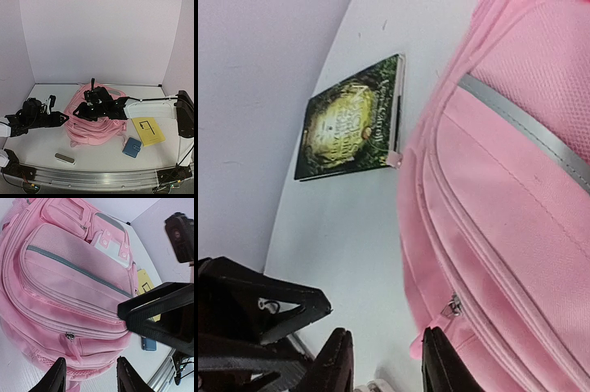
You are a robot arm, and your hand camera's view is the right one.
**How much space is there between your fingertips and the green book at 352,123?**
13 inches.

